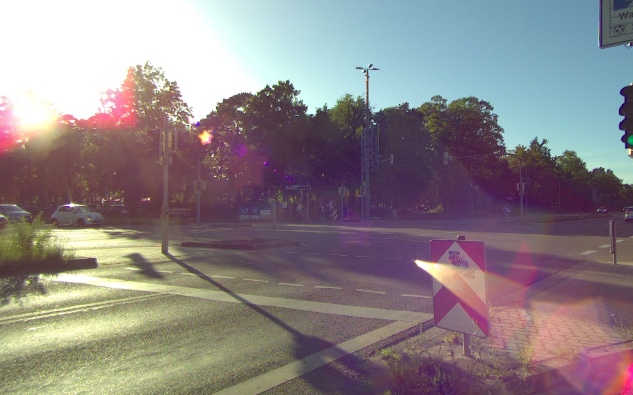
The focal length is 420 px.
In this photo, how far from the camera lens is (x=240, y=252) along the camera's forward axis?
11.0 metres

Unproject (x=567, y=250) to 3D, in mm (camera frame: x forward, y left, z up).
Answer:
(12524, -7325, -1482)

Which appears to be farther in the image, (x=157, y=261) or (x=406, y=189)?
(x=406, y=189)

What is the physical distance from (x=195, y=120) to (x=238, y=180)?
63.3 ft

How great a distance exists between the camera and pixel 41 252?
8637 mm

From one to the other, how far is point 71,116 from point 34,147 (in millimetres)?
8447

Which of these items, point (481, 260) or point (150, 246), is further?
point (150, 246)

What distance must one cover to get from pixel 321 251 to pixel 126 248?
5303 mm

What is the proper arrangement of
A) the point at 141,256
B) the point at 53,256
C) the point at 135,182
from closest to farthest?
the point at 53,256
the point at 141,256
the point at 135,182

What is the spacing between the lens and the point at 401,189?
210 ft

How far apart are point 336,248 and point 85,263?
20.8ft

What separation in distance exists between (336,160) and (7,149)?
2399 inches

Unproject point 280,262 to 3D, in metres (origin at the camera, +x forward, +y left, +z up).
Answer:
(9.54, 0.81, -1.39)

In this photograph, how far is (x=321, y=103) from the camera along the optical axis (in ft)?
189

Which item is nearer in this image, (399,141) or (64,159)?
(399,141)

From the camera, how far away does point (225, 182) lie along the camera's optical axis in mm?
48208

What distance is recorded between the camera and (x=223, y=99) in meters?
73.6

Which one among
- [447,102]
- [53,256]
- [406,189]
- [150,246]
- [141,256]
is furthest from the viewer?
[447,102]

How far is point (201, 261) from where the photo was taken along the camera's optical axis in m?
9.47

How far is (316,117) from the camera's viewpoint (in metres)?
54.9

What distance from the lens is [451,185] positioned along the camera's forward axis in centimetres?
7154

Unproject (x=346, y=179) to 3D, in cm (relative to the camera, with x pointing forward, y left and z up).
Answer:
(5658, -391, 234)

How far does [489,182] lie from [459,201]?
1058 centimetres
